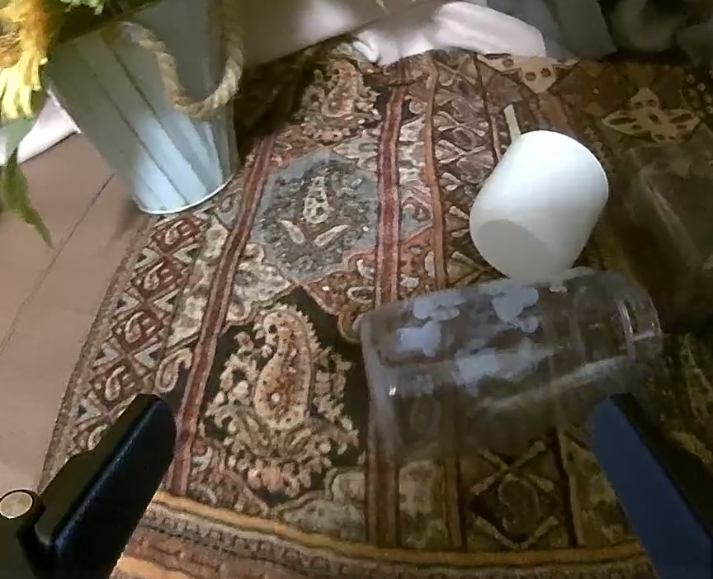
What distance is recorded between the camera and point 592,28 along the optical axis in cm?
34.9

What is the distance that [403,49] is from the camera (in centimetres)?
43.1

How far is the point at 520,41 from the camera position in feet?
1.294

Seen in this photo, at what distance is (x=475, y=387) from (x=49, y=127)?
0.545m

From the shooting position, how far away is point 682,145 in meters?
0.341

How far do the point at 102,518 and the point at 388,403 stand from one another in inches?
4.84

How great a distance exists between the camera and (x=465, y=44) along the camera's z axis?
41.0cm

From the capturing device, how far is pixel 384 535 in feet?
0.674

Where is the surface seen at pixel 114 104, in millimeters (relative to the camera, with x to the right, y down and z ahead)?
(-156, -115, 282)

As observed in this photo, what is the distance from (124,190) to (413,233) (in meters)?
0.261

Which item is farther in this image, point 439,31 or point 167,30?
point 439,31

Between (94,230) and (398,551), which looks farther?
(94,230)

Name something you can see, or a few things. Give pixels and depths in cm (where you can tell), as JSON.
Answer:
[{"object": "clear glass jar", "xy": [506, 353]}, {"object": "white cup", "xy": [539, 204], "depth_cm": 24.7}, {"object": "clear tumbler", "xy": [687, 221]}, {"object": "sunflower bucket", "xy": [151, 130], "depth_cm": 30.6}]

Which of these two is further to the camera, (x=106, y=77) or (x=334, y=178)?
(x=334, y=178)

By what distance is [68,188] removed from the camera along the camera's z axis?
432 mm

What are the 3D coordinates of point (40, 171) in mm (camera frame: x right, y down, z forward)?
(-349, -122, 468)

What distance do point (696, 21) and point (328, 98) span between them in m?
0.342

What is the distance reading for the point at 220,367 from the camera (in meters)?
0.275
